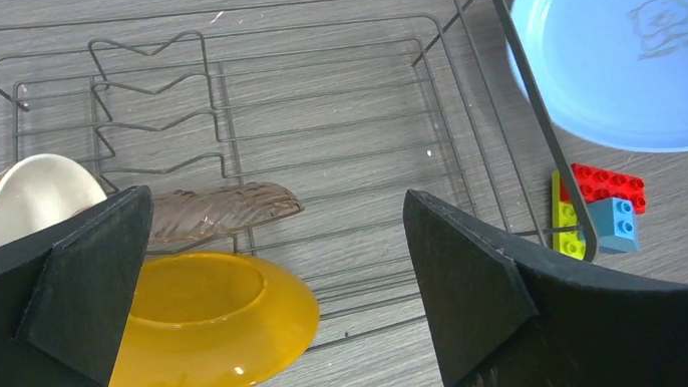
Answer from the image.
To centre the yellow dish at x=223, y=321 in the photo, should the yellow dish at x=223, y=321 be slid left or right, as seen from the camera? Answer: Right
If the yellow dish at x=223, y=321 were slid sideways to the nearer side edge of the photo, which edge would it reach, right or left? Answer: Left
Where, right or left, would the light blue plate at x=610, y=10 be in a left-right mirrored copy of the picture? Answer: Left
